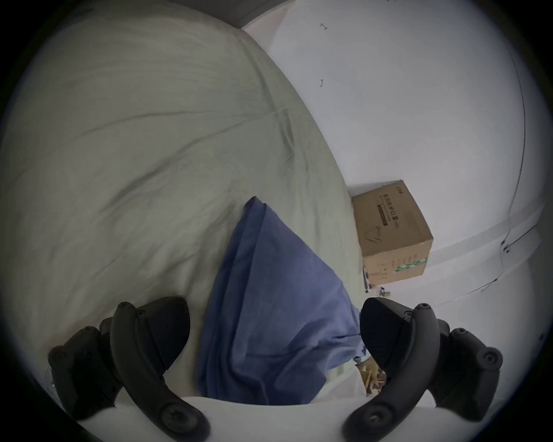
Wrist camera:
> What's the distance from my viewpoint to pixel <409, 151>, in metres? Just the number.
0.885
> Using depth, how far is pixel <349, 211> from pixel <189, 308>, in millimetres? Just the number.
942
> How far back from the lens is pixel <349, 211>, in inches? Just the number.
34.9
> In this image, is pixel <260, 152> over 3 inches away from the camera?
Yes
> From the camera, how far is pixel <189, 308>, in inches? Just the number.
3.2
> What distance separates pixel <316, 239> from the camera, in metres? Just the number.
0.292
